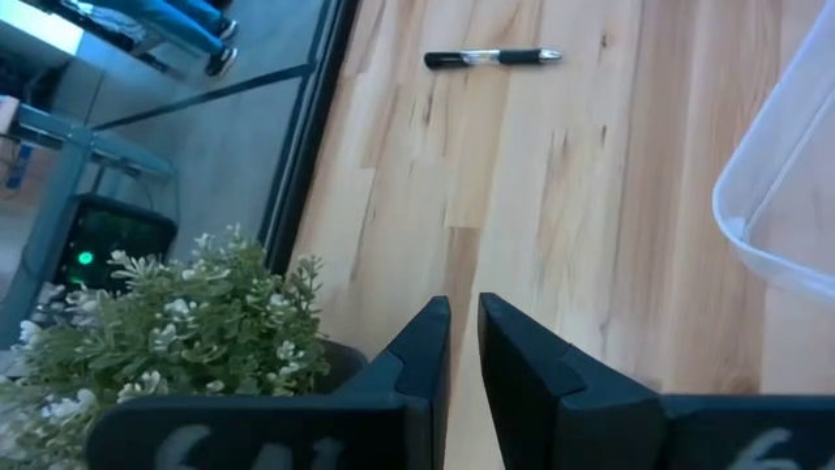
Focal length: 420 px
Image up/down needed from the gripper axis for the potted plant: down
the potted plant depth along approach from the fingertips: 8.5 cm
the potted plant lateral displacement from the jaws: 11.8 cm left
